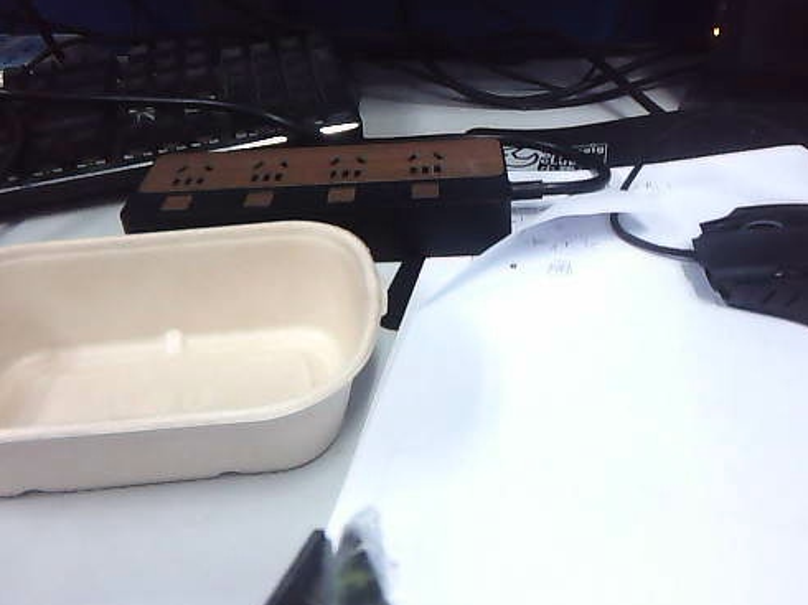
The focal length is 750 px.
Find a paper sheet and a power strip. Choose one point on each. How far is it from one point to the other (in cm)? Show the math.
Paper sheet: pixel (604, 454), depth ≈ 26.8 cm
Power strip: pixel (418, 198), depth ≈ 36.7 cm
Gap across the image ≈ 11.7 cm
Depth gap = 36.7 − 26.8 = 9.9 cm
Total distance = √(gap across the image² + depth gap²) = √(11.7² + 9.9²) = 15.3 cm
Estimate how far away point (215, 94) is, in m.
0.458
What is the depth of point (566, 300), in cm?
34.0
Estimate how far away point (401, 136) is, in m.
0.499
